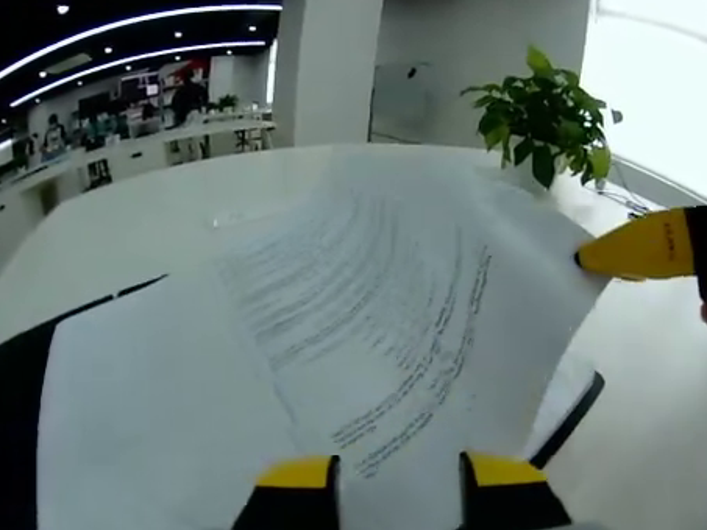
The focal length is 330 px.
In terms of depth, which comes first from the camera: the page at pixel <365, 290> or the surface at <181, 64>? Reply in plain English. That's the page at pixel <365, 290>.
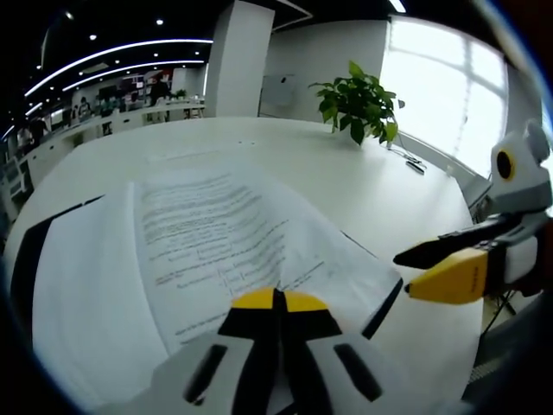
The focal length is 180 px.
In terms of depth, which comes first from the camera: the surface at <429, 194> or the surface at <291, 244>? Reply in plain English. That's the surface at <291, 244>.
